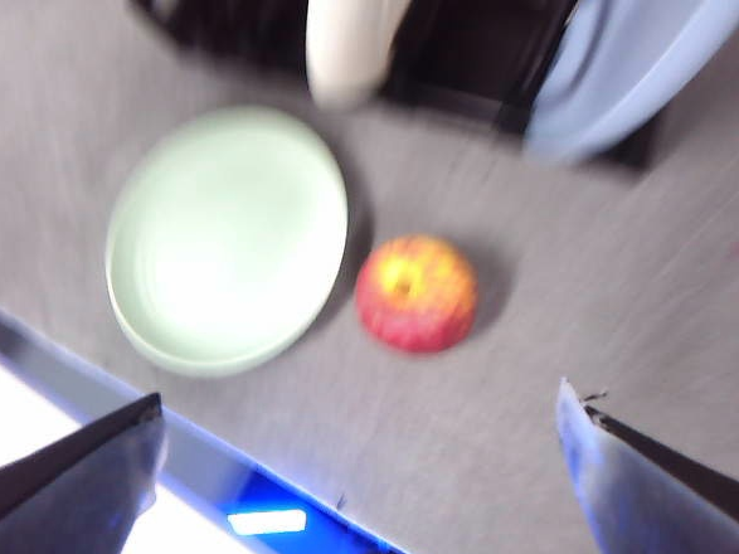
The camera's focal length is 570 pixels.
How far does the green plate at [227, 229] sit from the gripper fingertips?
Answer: 350 millimeters
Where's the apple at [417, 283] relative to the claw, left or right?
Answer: right
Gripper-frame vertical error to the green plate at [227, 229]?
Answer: down by 39 millimeters
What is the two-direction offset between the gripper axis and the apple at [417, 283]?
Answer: right by 30 millimeters, down by 39 millimeters
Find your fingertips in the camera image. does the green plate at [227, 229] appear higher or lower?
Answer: higher
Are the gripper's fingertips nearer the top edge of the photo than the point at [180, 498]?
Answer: yes
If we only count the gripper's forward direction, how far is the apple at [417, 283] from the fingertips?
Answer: 197 millimeters
